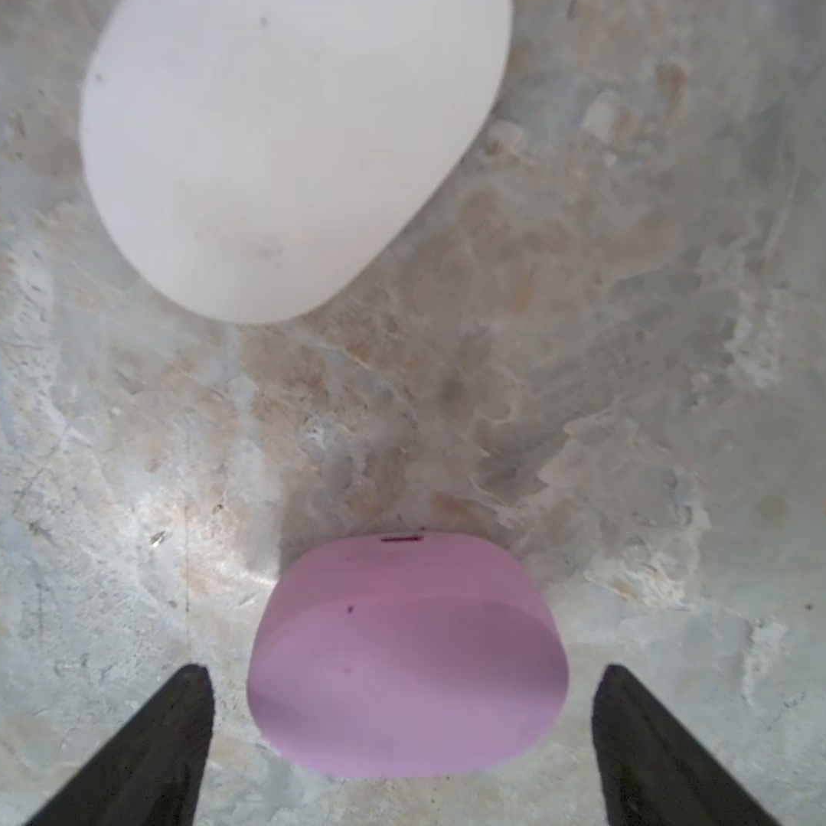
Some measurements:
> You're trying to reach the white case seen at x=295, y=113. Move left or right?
Going by the photo, left.
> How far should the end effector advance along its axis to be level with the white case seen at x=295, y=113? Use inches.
Approximately 0.4 inches.
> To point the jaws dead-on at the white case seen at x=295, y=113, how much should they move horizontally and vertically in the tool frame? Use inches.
Move the gripper 0.5 inches to the left and 3.5 inches up.
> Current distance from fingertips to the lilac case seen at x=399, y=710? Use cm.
roughly 0.4 centimeters
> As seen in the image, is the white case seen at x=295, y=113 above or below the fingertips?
The white case seen at x=295, y=113 appears above the fingertips in the image.
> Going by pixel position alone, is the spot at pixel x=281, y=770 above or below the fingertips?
The spot at pixel x=281, y=770 appears below the fingertips in the image.
